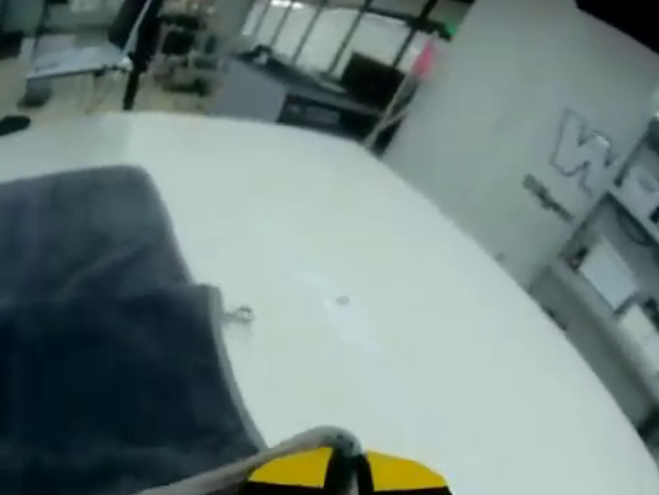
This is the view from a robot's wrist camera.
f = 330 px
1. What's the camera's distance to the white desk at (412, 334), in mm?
430 mm
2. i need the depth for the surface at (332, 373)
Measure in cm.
32.4 cm
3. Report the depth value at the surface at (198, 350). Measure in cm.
27.8 cm
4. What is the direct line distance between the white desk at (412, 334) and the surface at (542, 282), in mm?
2110 mm
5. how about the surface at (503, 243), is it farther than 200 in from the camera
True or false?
false
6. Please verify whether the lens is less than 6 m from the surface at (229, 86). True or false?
true
